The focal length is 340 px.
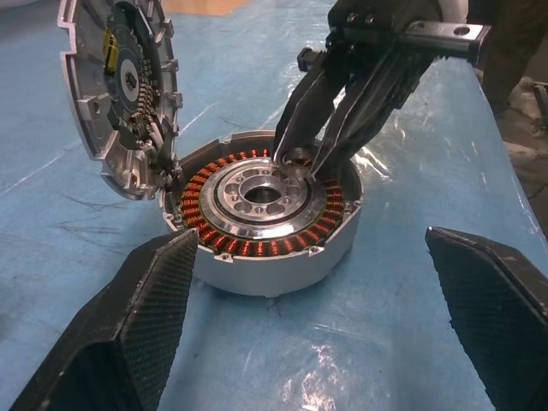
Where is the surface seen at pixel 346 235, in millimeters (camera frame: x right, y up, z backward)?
(31, -11, -146)

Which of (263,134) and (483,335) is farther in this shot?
(263,134)

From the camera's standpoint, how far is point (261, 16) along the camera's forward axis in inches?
20.76

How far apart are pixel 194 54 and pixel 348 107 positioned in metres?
0.307

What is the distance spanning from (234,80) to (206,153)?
180 millimetres

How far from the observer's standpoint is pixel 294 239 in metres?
0.142

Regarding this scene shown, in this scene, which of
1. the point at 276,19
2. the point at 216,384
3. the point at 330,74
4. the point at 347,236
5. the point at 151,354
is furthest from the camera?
the point at 276,19

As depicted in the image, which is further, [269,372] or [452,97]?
[452,97]

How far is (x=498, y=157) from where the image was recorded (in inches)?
9.49

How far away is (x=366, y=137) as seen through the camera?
15.4 cm

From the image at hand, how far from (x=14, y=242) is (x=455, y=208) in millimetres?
243

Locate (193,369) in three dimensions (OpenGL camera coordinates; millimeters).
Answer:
(-31, -60, -125)

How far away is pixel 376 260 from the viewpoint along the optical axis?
0.543 feet

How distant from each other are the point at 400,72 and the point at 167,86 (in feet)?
0.365

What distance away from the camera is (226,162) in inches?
7.18

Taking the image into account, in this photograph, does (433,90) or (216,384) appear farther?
(433,90)

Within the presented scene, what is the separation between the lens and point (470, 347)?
0.261ft

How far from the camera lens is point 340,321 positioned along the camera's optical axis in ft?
0.463

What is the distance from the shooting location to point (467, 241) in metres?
0.083

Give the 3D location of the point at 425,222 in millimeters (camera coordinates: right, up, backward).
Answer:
(84, -7, -187)

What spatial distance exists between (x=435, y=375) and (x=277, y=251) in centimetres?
7.6

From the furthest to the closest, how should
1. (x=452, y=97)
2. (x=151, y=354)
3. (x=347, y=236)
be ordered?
(x=452, y=97) > (x=347, y=236) > (x=151, y=354)

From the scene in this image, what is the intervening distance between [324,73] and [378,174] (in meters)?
0.077
